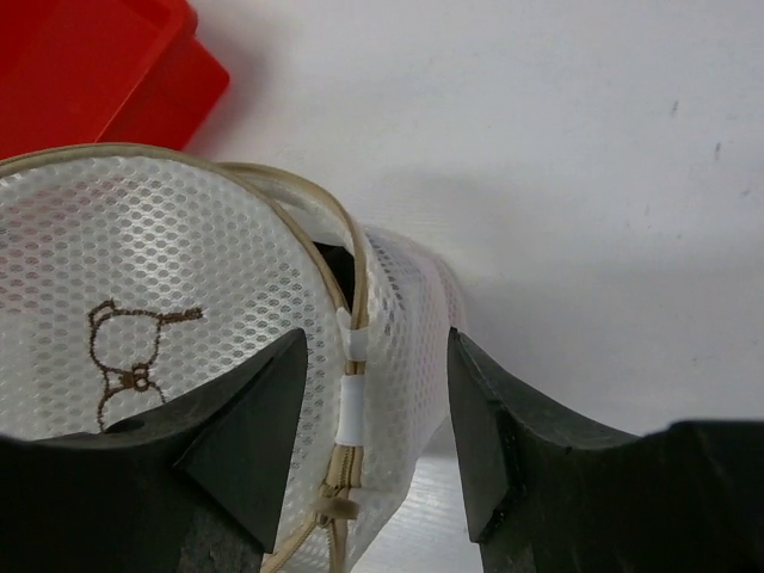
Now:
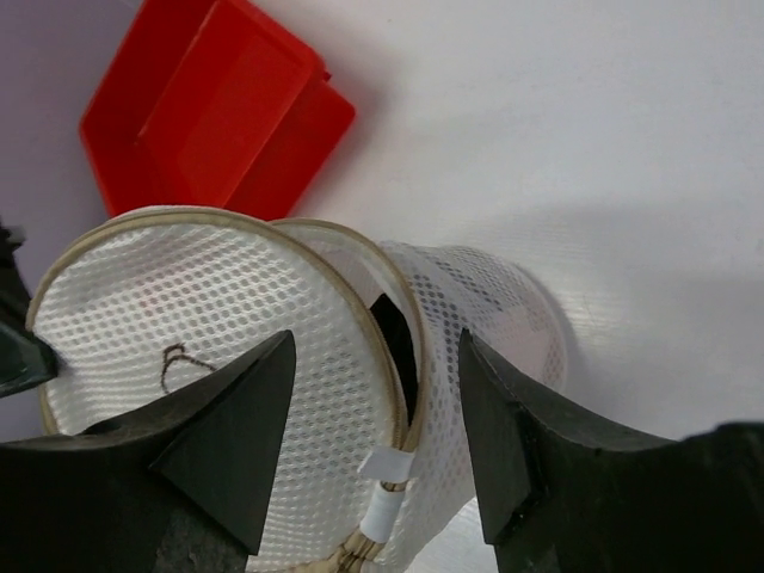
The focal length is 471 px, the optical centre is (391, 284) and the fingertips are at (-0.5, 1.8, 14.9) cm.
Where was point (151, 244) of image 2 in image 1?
[38, 188]
